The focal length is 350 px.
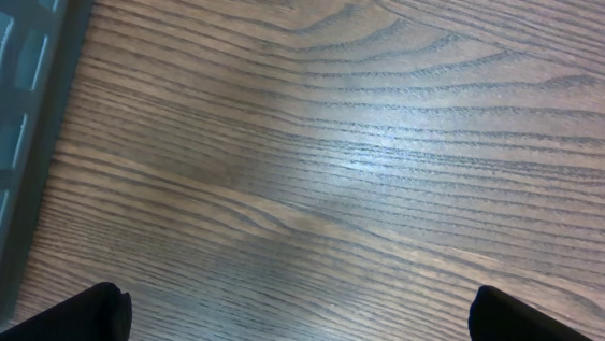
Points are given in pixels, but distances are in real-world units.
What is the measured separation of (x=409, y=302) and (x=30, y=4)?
240 mm

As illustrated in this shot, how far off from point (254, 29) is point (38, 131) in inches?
4.98

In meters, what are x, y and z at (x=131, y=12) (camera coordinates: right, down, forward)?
(-0.098, -0.091, 0.198)

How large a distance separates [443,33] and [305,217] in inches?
5.23

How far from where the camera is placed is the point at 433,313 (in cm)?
21.3

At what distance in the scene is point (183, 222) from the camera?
8.07 inches

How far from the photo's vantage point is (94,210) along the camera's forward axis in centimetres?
20.3

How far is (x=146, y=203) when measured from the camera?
204 mm

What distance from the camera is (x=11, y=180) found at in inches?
6.11

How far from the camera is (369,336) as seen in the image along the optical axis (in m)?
0.212

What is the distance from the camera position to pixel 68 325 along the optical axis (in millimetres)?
71

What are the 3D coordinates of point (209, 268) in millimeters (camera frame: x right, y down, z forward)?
(-56, 59, 207)

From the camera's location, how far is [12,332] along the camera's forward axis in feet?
0.207

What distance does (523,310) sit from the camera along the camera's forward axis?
0.254 ft

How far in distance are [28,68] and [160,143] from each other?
72mm

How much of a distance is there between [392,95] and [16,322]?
26.6cm

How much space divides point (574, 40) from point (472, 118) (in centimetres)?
7.3

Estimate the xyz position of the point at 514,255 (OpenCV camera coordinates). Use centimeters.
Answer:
(12.8, 5.1, 21.2)
